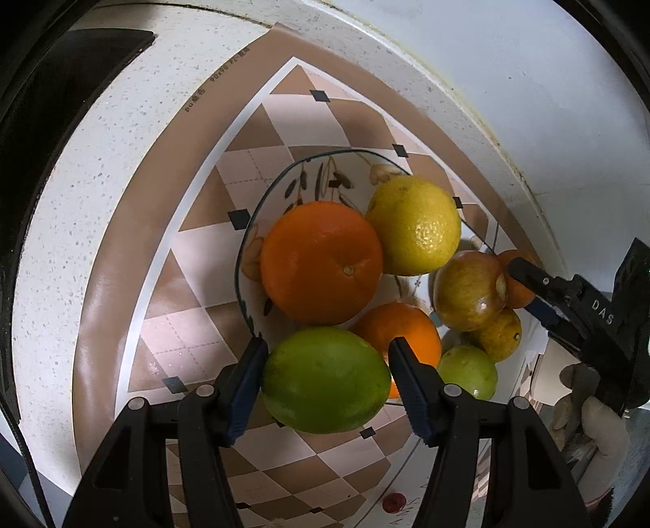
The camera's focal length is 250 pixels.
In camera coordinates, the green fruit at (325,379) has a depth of eighty-nine millimetres.
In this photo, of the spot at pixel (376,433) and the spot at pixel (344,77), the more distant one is the spot at pixel (376,433).
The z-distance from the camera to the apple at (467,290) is one hundred fifty-five millimetres.
